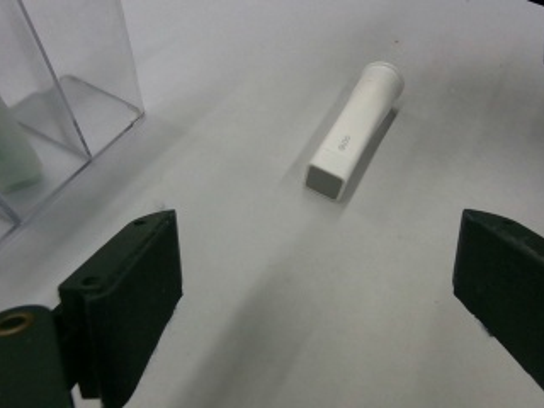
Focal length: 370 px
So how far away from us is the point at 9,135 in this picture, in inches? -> 5.3 inches.
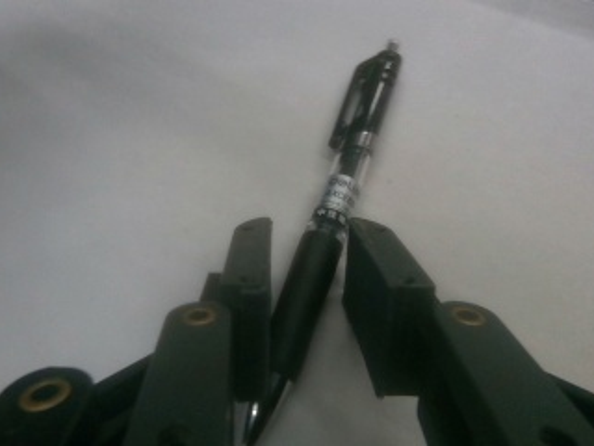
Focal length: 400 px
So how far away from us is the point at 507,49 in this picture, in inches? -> 6.8 inches.
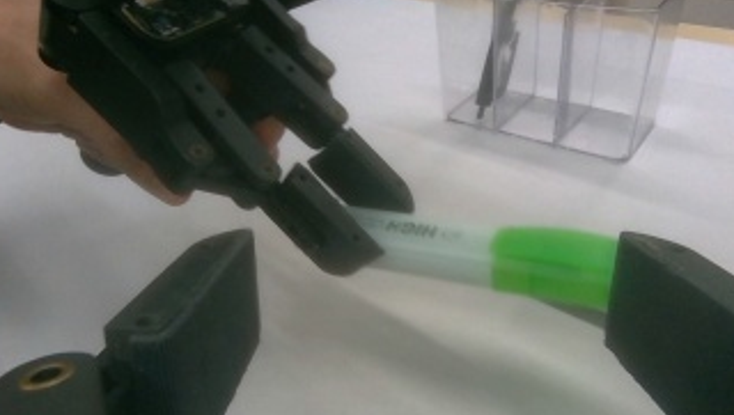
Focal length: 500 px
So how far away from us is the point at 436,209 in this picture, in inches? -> 10.8 inches.
